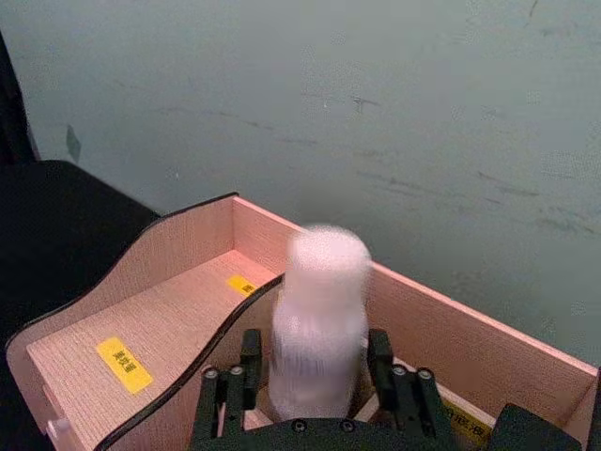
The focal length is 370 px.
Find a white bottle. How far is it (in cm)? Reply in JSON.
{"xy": [320, 319], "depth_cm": 15.1}
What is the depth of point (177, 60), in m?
0.426
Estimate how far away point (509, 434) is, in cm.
13.3
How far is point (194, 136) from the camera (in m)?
0.458
